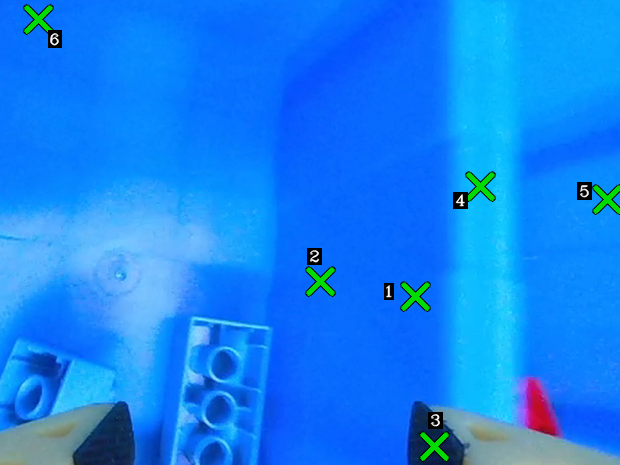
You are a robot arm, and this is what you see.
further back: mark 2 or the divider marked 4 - Mark 2
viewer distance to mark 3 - 3.3 in
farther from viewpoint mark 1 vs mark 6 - Mark 6
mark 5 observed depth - 10.3 in
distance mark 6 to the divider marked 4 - 6.8 in
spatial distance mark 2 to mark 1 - 1.9 in
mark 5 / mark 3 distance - 8.7 in
